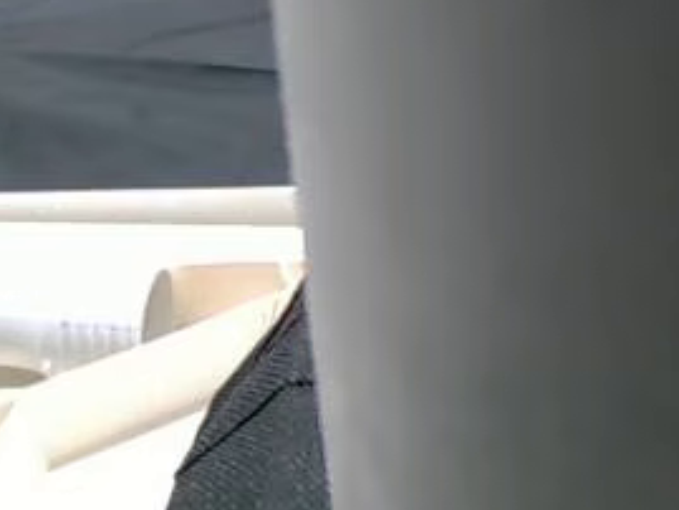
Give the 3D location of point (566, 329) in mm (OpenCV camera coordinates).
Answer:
(10, 3, 46)

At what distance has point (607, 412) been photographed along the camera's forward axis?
4.8 centimetres

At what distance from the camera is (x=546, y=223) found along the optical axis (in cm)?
4.4

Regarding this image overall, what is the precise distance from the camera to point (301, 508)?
0.218 feet

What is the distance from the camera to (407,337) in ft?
0.170

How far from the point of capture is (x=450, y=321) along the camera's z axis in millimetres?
49

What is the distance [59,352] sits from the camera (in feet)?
1.225

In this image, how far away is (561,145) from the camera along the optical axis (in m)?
0.042

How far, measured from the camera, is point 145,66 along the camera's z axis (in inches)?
26.10

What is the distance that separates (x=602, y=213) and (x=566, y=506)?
0.055 ft

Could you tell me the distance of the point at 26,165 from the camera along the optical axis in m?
0.566

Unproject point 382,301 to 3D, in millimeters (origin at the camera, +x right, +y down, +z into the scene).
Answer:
(2, 2, 52)

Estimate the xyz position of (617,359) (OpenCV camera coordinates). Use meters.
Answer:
(0.013, 0.005, 0.046)
